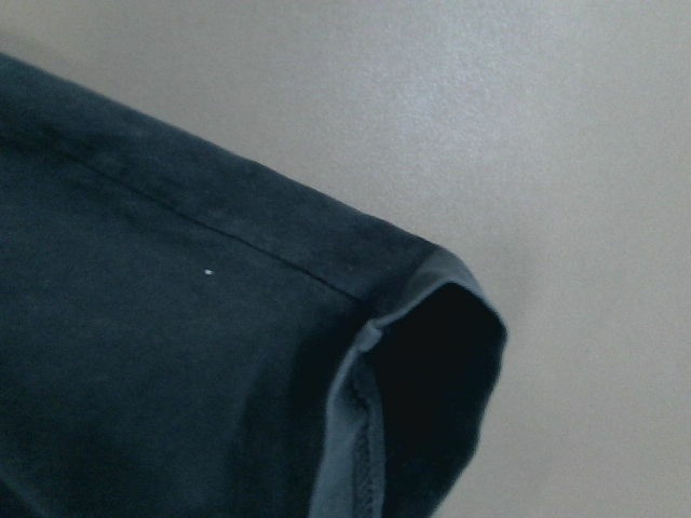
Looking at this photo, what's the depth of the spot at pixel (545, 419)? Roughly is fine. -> The camera is 0.19 m from the spot at pixel (545, 419).
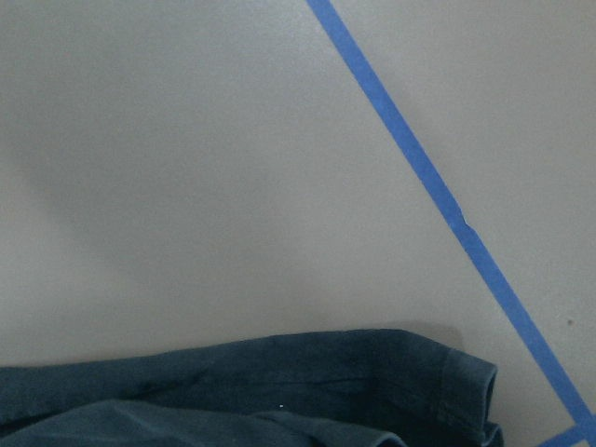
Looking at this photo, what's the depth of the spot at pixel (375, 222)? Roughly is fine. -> The camera is 0.24 m from the spot at pixel (375, 222).
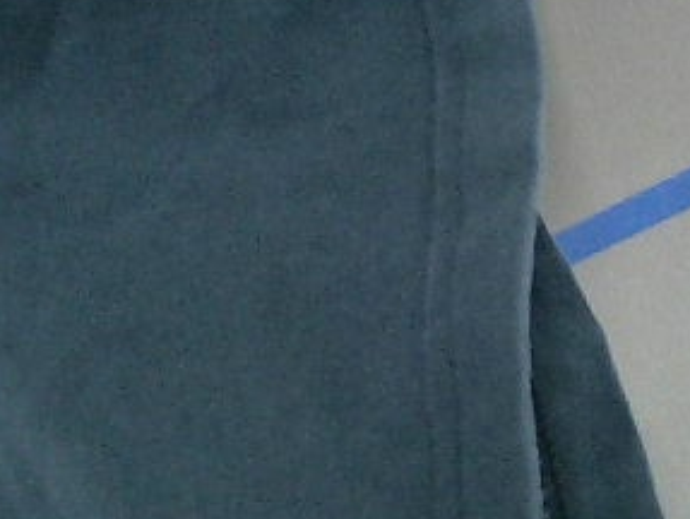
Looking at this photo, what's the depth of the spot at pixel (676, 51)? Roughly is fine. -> The camera is 0.25 m from the spot at pixel (676, 51).
